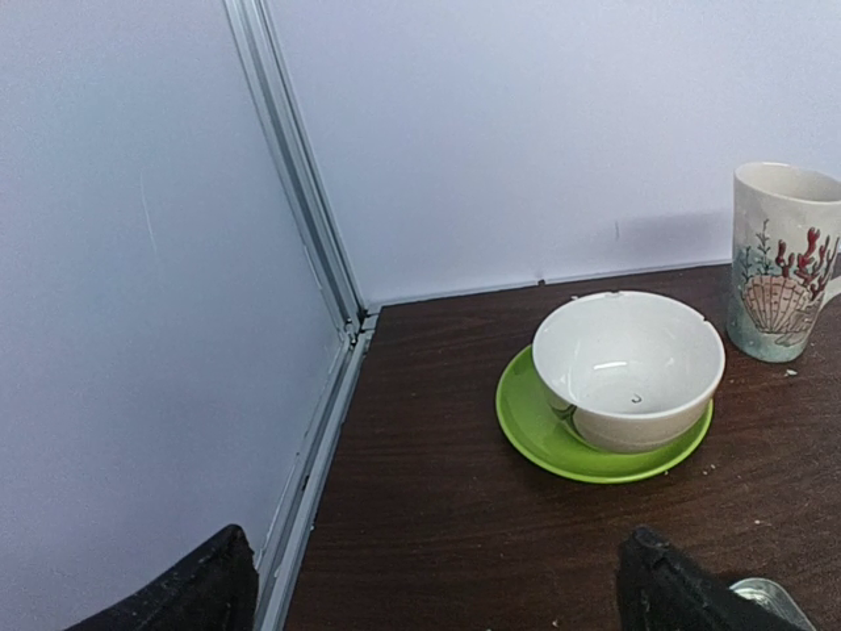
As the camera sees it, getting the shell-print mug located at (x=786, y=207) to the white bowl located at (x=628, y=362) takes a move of 0.086 metres to the left, 0.101 metres down and 0.079 metres forward.
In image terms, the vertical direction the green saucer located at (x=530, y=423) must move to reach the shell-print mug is up.
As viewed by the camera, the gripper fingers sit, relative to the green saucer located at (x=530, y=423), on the left.
